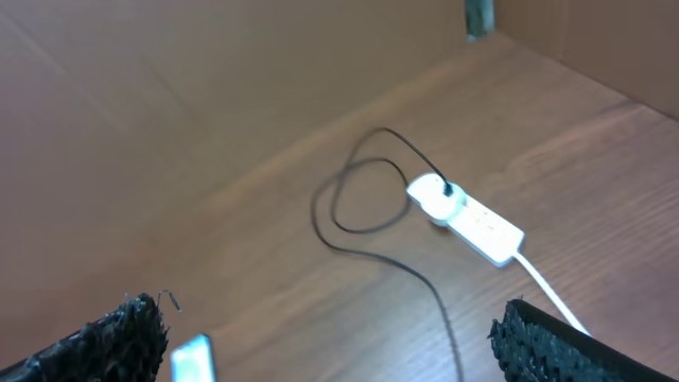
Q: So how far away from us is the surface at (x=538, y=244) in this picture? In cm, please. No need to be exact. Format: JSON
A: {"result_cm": 52}
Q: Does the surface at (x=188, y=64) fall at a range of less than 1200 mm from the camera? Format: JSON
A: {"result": true}
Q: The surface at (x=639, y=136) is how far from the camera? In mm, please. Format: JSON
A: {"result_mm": 563}
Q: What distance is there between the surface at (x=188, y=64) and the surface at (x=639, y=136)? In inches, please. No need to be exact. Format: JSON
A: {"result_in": 33}
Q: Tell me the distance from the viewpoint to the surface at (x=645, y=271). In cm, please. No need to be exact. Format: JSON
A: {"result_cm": 45}
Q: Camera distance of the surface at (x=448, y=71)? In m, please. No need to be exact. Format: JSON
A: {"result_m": 0.83}
